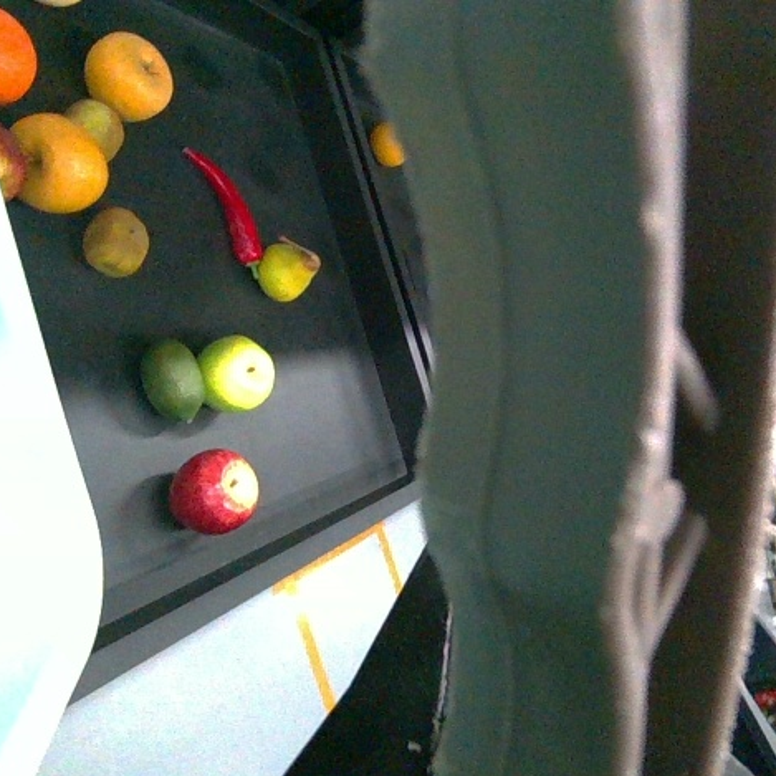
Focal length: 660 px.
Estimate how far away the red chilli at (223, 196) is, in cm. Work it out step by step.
Physical size ~ 13.5 cm
Endpoints: (203, 155), (256, 261)
Apparent size = sqrt((256 - 203)**2 + (261 - 155)**2) = 119 px
Distance from the camera = focal length * physical size / apparent size = 660 * 13.5 / 119 = 74.9 cm
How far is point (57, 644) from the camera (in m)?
0.202
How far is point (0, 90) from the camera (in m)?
0.526
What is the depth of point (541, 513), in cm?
6.6
